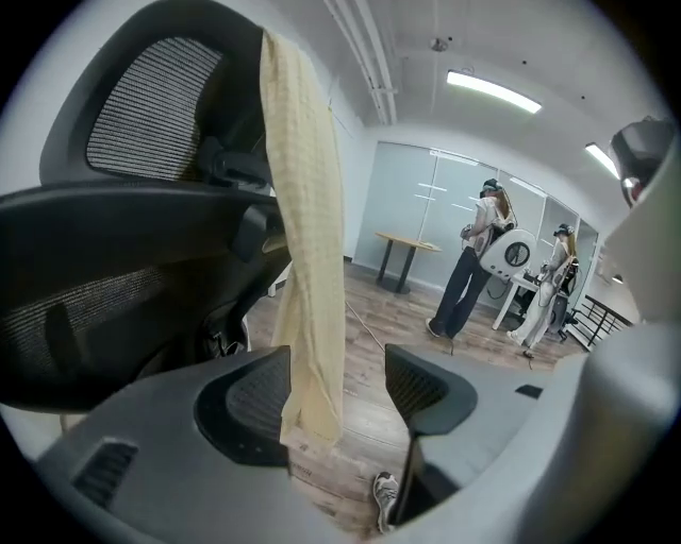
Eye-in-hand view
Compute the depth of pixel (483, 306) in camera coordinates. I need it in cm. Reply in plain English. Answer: The distance from the camera to pixel (483, 306) is 234.6 centimetres.
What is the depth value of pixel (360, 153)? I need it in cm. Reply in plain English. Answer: The z-distance from the camera to pixel (360, 153) is 255.7 centimetres.
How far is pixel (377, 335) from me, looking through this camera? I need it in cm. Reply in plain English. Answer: In camera coordinates, pixel (377, 335) has a depth of 131.6 centimetres.
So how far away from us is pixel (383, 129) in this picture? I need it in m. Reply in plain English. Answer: The camera is separated from pixel (383, 129) by 2.335 metres.
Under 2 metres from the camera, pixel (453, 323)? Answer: Yes
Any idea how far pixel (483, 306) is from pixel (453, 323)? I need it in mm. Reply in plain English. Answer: The direct distance between pixel (483, 306) and pixel (453, 323) works out to 1844 millimetres.
